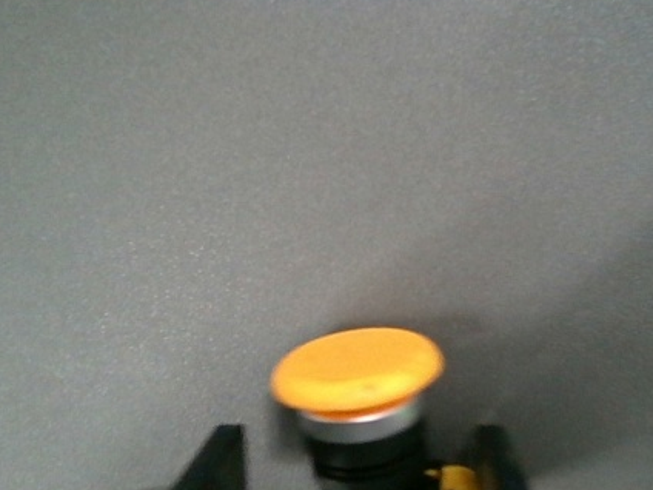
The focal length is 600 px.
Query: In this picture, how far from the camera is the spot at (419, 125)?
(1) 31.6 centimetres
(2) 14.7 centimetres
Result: 2
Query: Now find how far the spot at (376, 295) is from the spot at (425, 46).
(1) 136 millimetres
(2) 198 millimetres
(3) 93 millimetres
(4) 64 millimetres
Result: 4
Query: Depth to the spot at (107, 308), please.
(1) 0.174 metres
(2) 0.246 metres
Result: 1
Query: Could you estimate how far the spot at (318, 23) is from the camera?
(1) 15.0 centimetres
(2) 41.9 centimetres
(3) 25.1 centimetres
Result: 1
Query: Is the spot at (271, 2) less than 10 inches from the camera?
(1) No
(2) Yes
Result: 2
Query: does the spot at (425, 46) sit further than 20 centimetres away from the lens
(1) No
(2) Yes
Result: 1
